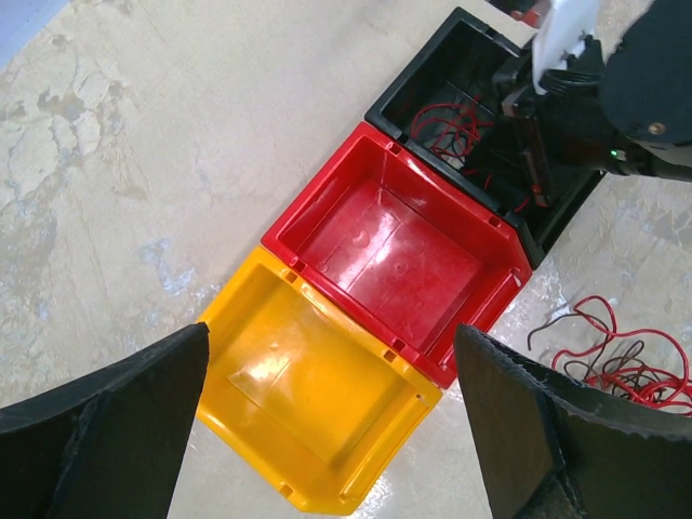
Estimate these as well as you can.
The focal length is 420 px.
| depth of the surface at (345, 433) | 35.6 centimetres |
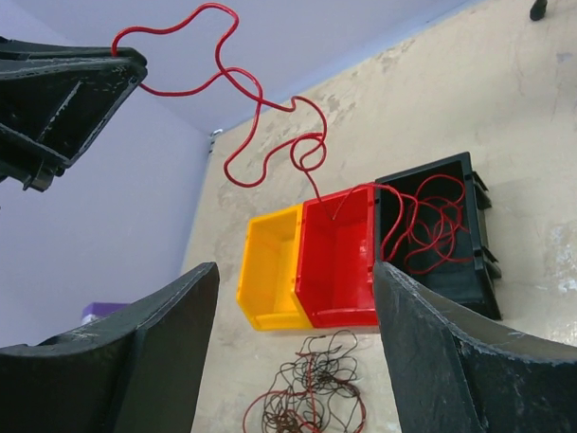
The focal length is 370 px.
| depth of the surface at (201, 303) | 12.6 centimetres |
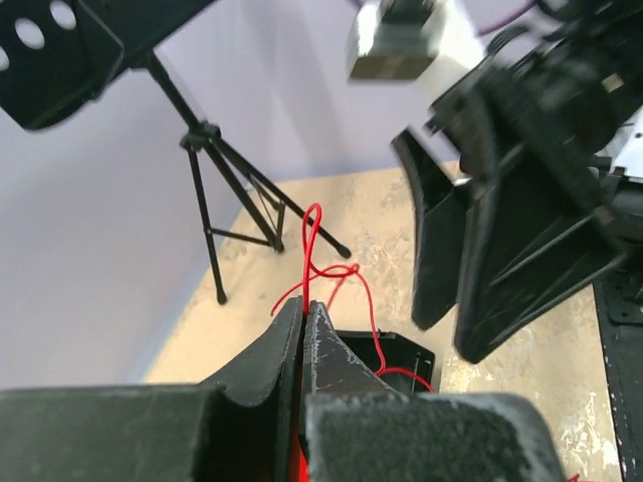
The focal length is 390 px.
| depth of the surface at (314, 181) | 92.2 centimetres |
